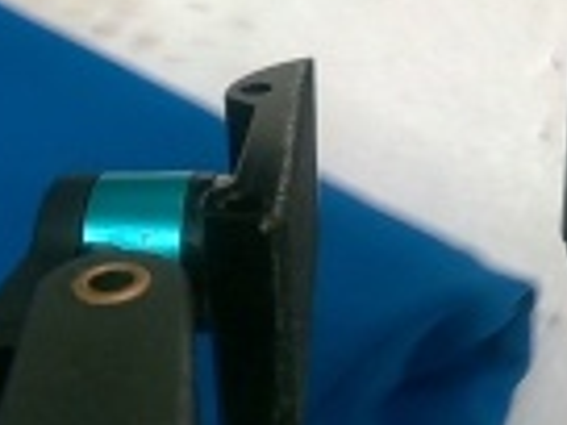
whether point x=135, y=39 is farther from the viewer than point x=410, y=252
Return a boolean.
True
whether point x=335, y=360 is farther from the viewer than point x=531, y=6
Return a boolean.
False
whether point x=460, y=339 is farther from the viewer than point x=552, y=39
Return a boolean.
False
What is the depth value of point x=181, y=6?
20.5 cm
